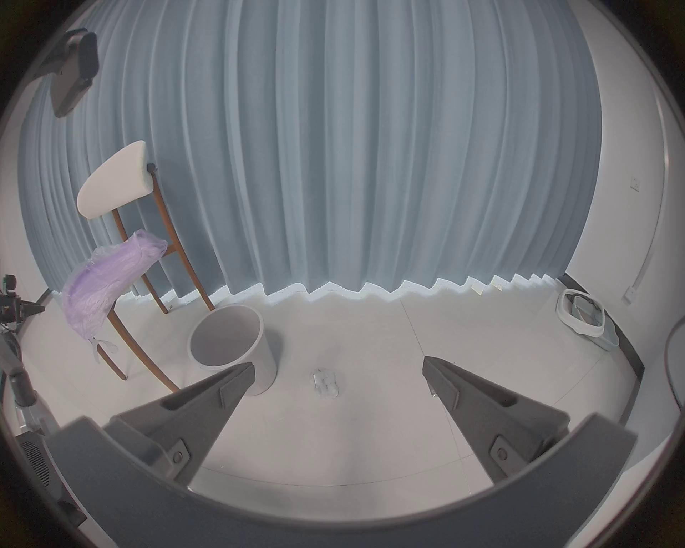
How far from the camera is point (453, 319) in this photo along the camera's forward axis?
74.6 cm

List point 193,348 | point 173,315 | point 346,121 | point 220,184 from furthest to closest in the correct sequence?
point 173,315
point 220,184
point 346,121
point 193,348

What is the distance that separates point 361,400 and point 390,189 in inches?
29.23

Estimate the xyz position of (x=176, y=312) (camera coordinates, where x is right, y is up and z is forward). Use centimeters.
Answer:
(-91.7, -20.5, 79.4)

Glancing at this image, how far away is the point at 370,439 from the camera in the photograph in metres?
0.405

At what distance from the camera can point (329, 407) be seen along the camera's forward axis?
48.8cm

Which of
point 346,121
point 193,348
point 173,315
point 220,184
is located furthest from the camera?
point 173,315

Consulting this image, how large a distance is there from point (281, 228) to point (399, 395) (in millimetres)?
783

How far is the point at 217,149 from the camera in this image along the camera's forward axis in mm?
539

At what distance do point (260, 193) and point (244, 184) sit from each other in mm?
71

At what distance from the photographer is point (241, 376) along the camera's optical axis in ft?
0.264

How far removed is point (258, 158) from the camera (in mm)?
565

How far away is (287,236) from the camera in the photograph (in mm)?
803

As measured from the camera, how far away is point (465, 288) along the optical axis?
3.006ft

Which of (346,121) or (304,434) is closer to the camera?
(304,434)

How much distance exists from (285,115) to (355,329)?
34.14 inches

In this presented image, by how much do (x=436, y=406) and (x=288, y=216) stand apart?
89.2cm

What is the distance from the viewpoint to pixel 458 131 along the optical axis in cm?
50.1

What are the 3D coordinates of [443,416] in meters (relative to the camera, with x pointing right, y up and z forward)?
(0.312, -0.433, 0.430)

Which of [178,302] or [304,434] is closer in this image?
[304,434]

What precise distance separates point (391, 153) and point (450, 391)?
721 millimetres

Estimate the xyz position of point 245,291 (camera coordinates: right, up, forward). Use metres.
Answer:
(-0.536, -0.088, 0.951)
